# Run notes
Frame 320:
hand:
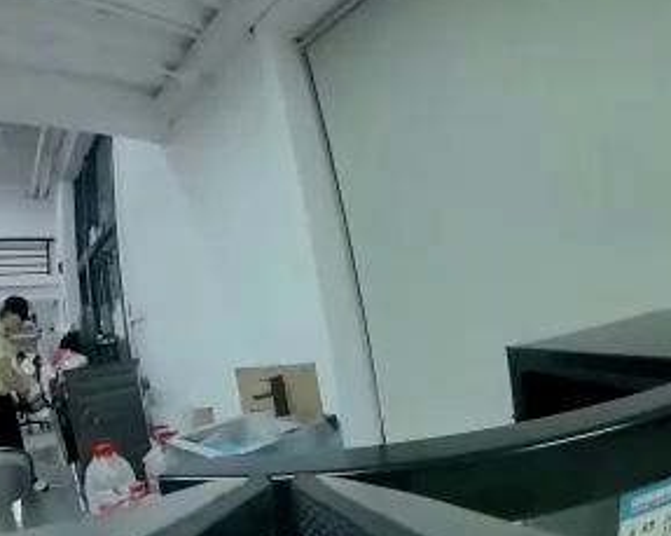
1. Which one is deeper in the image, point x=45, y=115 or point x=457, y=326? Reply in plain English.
Point x=45, y=115 is deeper.
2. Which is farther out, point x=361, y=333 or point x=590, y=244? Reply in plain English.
Point x=361, y=333, by depth.
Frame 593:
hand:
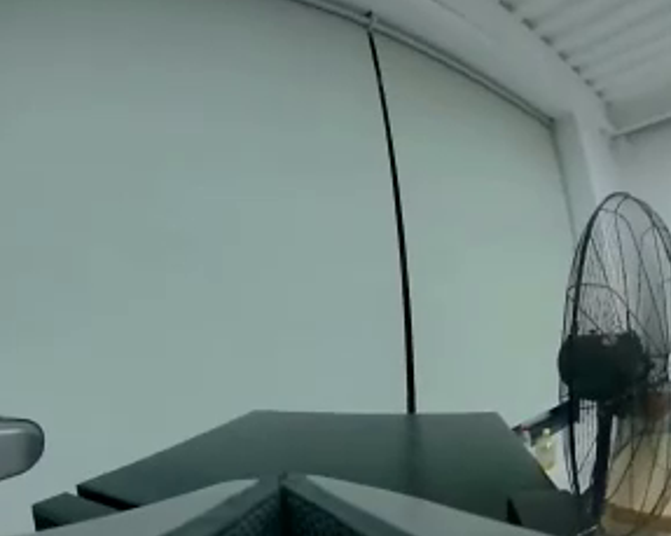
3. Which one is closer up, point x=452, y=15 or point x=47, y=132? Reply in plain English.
Pretty sure it's point x=47, y=132.
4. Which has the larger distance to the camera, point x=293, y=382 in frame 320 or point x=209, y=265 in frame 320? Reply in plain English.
Point x=209, y=265 in frame 320 is farther.
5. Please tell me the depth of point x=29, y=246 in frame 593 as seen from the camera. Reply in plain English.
It's 71cm away.
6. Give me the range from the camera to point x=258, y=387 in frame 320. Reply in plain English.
165cm.
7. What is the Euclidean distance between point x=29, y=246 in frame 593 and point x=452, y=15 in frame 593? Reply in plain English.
Just about 205cm.
